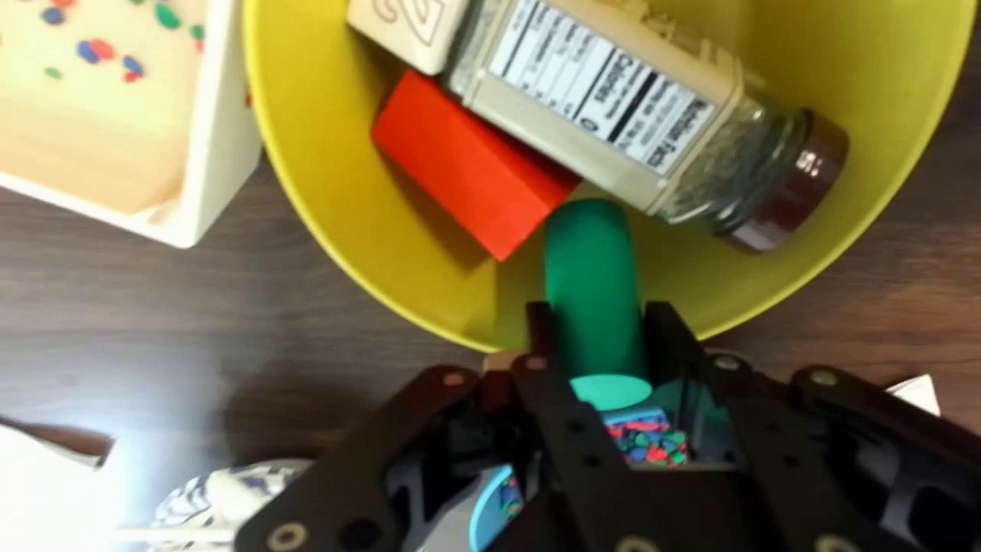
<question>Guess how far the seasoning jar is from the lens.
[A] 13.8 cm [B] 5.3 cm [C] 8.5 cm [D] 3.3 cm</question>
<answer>[A]</answer>
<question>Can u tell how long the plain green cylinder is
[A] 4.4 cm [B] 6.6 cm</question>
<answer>[B]</answer>
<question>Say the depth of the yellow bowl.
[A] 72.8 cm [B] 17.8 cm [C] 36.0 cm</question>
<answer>[B]</answer>
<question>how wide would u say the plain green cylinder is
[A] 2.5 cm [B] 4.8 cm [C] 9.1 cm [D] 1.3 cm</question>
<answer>[A]</answer>
